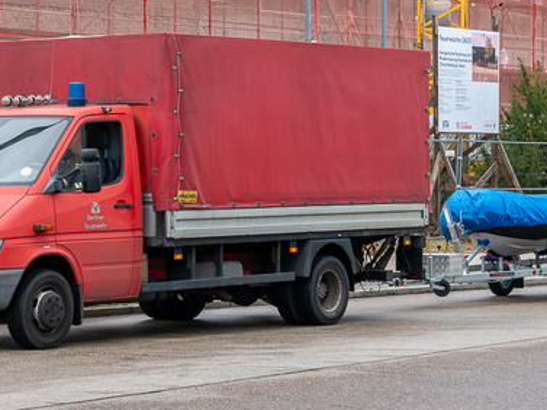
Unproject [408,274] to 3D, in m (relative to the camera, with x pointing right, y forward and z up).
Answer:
(1.67, 16.14, -0.86)

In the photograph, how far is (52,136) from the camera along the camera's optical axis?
1254cm

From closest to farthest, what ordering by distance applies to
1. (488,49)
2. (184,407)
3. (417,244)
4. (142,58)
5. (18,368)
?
1. (184,407)
2. (18,368)
3. (142,58)
4. (417,244)
5. (488,49)

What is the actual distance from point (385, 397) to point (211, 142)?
4782 mm

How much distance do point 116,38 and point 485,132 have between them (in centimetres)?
1864

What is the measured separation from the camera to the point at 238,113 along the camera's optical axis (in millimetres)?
13855

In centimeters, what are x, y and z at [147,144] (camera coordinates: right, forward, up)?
(-127, 1310, 61)

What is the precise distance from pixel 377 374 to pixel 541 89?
24231mm

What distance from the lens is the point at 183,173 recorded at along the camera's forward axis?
43.2 feet

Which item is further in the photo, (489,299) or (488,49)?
(488,49)

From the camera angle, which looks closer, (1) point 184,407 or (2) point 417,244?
(1) point 184,407

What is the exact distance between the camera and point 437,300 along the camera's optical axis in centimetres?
1893

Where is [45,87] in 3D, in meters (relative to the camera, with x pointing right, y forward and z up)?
(-2.39, 13.64, 1.23)

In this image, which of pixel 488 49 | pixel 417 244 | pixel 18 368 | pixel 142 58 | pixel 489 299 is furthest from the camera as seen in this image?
pixel 488 49

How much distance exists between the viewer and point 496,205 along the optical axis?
710 inches

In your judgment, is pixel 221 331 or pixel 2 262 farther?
pixel 221 331

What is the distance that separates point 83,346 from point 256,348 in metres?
1.67

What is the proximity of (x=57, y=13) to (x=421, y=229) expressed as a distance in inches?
947

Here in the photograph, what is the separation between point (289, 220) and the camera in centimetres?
1426

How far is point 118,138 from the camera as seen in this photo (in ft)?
42.5

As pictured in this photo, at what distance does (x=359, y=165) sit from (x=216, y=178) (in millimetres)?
2281

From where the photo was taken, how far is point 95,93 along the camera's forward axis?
13.4 m

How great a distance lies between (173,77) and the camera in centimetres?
1311
